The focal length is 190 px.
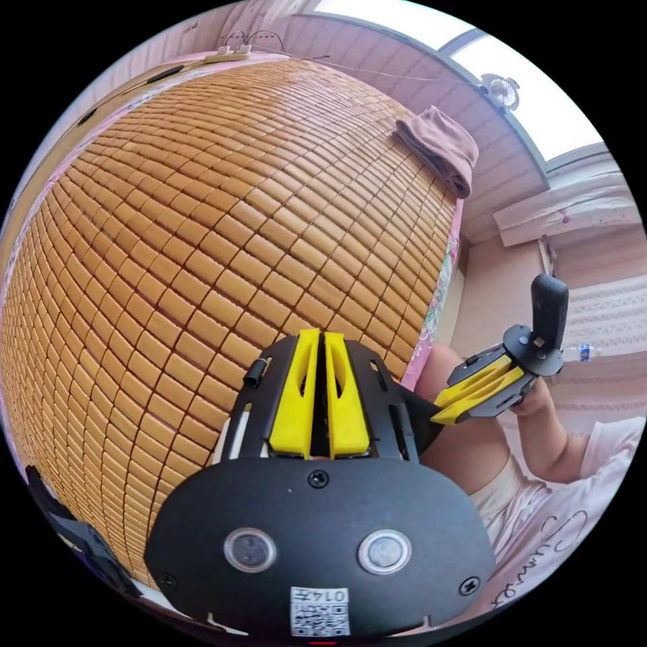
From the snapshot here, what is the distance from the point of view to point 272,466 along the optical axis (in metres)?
0.05

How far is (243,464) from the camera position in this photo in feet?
0.16
